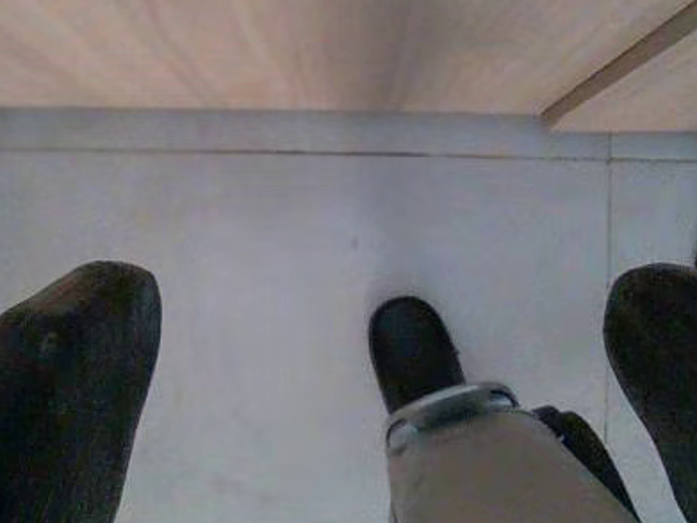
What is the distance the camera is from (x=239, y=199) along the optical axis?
63.4 centimetres

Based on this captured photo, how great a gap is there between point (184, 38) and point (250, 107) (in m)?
0.203

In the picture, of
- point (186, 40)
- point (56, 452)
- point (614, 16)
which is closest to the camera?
point (56, 452)

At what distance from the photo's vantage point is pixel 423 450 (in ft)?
1.030

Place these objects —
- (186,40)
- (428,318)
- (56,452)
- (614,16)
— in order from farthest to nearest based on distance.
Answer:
(428,318) → (186,40) → (614,16) → (56,452)

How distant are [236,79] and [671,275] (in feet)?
1.445

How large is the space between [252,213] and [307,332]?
11.5 centimetres

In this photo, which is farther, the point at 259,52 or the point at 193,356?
the point at 193,356

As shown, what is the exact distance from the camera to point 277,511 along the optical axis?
64.3 cm

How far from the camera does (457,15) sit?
0.346 metres

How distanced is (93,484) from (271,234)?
562 mm

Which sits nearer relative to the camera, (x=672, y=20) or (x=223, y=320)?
(x=672, y=20)

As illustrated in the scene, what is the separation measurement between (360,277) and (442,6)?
33.1cm

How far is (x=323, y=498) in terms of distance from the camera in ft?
2.103

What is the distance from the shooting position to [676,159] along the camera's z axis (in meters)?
0.633

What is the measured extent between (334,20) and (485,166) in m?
0.302

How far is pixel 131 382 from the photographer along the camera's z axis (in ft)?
0.296

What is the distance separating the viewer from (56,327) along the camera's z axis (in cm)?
7.3

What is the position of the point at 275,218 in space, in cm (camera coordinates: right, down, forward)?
(-6.5, -3.8, 63.5)

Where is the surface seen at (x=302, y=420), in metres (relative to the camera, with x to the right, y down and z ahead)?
(-0.041, 0.139, 0.640)

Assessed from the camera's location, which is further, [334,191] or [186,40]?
[334,191]

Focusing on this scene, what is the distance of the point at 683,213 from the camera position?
63.4 cm

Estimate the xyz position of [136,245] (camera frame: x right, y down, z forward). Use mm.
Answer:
(-187, -15, 635)
